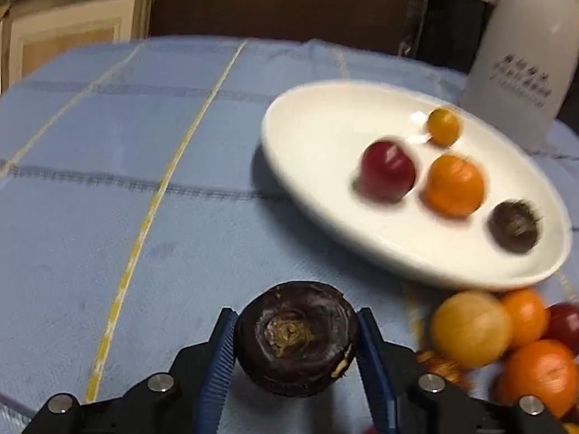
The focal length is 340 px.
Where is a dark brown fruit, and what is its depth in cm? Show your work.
Pixel: (295, 335)
Opposite edges: (236, 339), (356, 339)
Span in the image = 356 - 236 = 120 px
True span ≈ 3.9 cm
Depth = focal length * true span / span in the image = 340 * 3.9 / 120 = 11.1 cm
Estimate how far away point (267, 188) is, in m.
0.239
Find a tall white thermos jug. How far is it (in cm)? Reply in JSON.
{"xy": [525, 65], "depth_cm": 31.4}
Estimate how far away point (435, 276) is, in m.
0.159
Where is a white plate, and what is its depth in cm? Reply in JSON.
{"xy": [320, 126], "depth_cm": 28.9}
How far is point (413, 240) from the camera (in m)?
0.212
